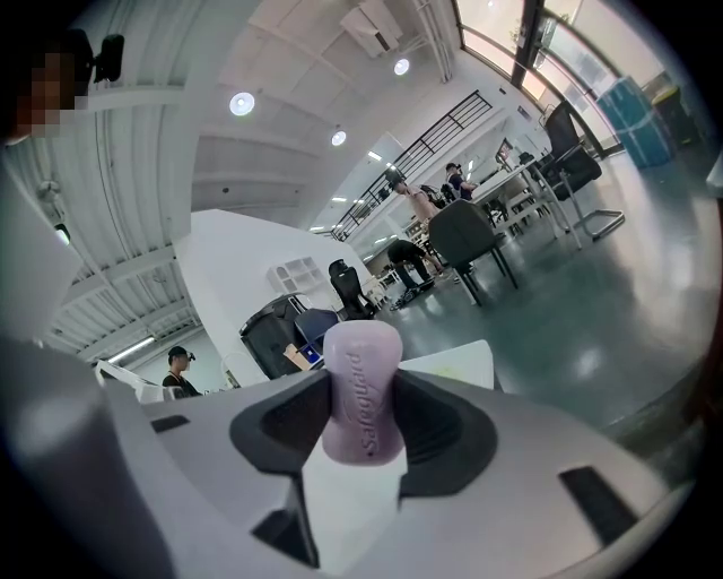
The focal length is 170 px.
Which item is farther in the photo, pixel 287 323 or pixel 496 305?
pixel 287 323

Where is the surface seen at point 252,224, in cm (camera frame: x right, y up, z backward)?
(-210.8, 120.2, -288.1)

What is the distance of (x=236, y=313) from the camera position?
76.26 inches

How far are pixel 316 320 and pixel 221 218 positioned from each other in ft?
9.11

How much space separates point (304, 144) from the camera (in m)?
4.46

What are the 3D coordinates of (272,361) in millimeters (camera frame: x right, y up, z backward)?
(-741, -628, -1272)

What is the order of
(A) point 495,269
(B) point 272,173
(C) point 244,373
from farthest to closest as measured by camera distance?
1. (B) point 272,173
2. (A) point 495,269
3. (C) point 244,373

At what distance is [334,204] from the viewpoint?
285.63 inches

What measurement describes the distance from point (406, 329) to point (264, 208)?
22.586ft

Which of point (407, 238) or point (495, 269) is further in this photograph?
point (407, 238)

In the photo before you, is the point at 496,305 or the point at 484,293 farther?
the point at 484,293

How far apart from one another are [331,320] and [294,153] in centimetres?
596.6

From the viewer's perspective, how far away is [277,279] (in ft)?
8.46

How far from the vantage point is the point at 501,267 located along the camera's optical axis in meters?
1.25

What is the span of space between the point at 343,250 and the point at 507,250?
351.0cm

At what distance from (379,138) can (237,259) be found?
221.30 inches

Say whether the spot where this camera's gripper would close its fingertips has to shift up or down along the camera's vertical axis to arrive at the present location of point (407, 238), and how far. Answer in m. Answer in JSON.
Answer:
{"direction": "up", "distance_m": 1.617}

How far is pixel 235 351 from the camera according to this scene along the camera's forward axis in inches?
51.87

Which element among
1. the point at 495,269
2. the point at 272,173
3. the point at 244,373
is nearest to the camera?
the point at 244,373

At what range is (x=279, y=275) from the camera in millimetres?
2636

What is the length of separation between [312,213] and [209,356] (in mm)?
6470

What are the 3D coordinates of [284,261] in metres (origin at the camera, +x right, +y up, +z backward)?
(-1.400, 0.448, -2.930)

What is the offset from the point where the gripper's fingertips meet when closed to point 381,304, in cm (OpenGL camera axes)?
(46.5, -36.5, -374.0)

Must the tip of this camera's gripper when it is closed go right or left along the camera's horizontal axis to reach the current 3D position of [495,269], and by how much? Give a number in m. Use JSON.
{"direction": "right", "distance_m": 1.429}

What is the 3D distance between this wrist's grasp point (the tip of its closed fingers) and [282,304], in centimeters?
145.3

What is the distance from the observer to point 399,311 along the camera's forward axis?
2614mm

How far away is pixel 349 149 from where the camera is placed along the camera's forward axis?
16.322ft
